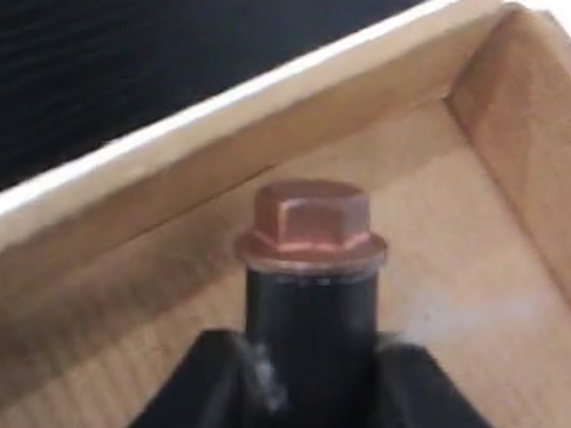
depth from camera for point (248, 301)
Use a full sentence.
The camera is separated from point (248, 301) by 0.107 metres.

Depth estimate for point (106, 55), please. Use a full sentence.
The depth at point (106, 55) is 0.198 metres.

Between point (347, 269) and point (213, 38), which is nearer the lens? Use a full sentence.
Depth-wise, of point (213, 38) and point (347, 269), the nearer is point (347, 269).

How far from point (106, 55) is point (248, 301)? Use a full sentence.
The segment joining point (248, 301) and point (106, 55) has a length of 0.111 metres.

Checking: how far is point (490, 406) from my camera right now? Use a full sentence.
Point (490, 406) sits 0.199 metres from the camera.

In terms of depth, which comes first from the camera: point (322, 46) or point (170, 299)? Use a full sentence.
When point (322, 46) and point (170, 299) are compared by distance to the camera, the closer is point (170, 299).

